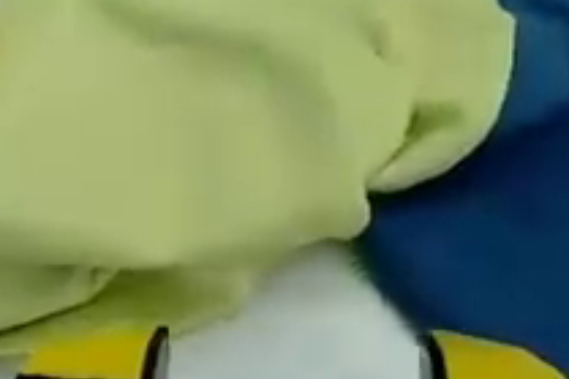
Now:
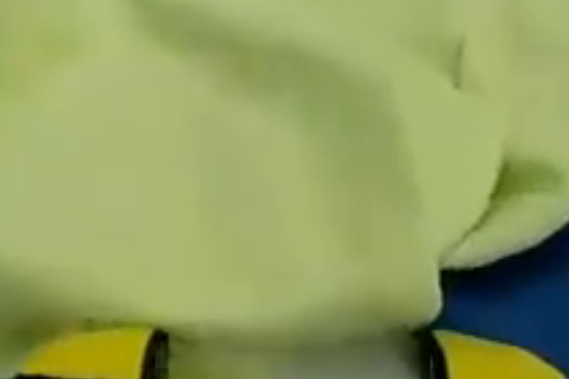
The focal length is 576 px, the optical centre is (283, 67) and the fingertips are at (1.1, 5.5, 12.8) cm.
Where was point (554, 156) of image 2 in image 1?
[456, 103]
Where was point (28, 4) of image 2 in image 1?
[21, 15]
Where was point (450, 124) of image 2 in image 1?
[372, 86]
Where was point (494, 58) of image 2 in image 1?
[410, 32]
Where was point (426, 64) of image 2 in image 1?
[353, 41]
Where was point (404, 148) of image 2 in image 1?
[335, 107]
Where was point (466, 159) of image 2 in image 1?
[386, 111]
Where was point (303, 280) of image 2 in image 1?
[260, 212]
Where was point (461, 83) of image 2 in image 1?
[383, 54]
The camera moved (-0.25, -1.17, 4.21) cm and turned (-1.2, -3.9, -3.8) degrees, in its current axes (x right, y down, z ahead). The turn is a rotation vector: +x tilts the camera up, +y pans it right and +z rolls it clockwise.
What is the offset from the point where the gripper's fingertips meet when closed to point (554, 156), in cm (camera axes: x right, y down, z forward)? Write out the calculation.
Match in image 1: (456, 103)
Lens distortion: too large to triangulate
Depth by eye: about 13.8 cm
Right of the camera: about 7.1 cm
Down from the camera: about 2.3 cm
Offset = (right, down, depth) - fingertips = (7.1, 2.3, 13.8) - (1.1, 5.5, 12.8) = (6.0, -3.2, 1.0) cm
If I closed now, would that point be between the fingertips? no
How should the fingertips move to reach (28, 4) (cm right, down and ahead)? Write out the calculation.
Match in image 1: (21, 15)
Lens distortion: too large to triangulate
Depth by eye: about 19.1 cm
Right of the camera: about -9.1 cm
Down from the camera: about -2.3 cm
Offset = (right, down, depth) - fingertips = (-9.1, -2.3, 19.1) - (1.1, 5.5, 12.8) = (-10.2, -7.8, 6.3) cm
If I closed now, would that point be between the fingertips? no
